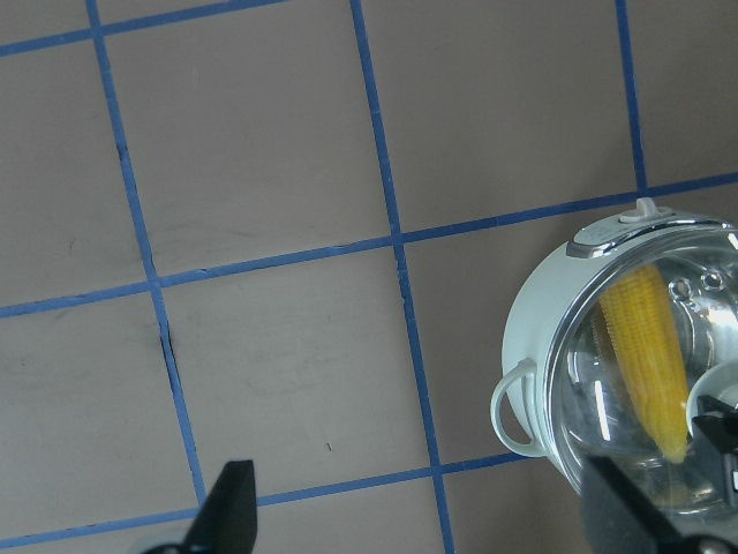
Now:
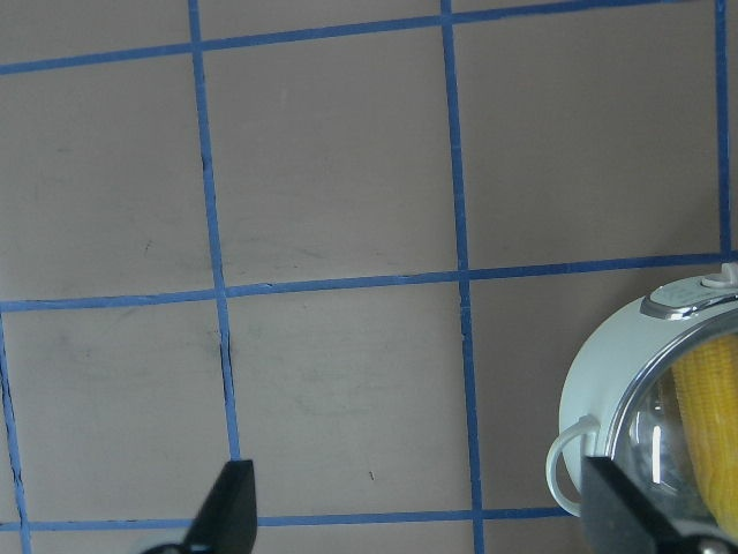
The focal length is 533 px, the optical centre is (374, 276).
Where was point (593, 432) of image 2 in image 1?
[531, 373]
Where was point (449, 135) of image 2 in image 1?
[367, 101]
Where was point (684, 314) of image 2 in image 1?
[604, 250]
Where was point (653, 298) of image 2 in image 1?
[576, 239]
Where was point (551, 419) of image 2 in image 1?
[496, 369]
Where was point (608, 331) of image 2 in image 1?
[538, 277]
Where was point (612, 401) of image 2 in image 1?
[546, 341]
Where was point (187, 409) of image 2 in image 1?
[134, 406]
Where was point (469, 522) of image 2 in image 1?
[429, 478]
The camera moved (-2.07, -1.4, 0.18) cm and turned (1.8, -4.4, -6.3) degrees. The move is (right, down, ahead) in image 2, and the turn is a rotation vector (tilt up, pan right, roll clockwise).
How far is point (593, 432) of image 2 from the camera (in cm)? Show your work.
In image 1: (531, 373)
Lens distortion: small
Corrected for the turn = (531, 373) rotated by (-1.8, 4.4, 6.3) degrees = (565, 413)
Shift in x = 565 - 593 = -28 px
Pixels from centre = 565 - 374 = 191 px
Depth = (focal length * move right - pixels from centre * move ahead) / shift = (533 * (-2.07) - 191 * 0.18) / (-28) = (-1103.31 - 34.38) / (-28) = -1137.69 / (-28) = 40.6 cm
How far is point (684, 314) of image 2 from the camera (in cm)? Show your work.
In image 1: (604, 250)
Lens distortion: small
Corrected for the turn = (604, 250) rotated by (-1.8, 4.4, 6.3) degrees = (655, 295)
Shift in x = 655 - 684 = -29 px
Pixels from centre = 655 - 374 = 281 px
Depth = (focal length * move right - pixels from centre * move ahead) / shift = (533 * (-2.07) - 281 * 0.18) / (-29) = (-1103.31 - 50.58) / (-29) = -1153.89 / (-29) = 39.8 cm
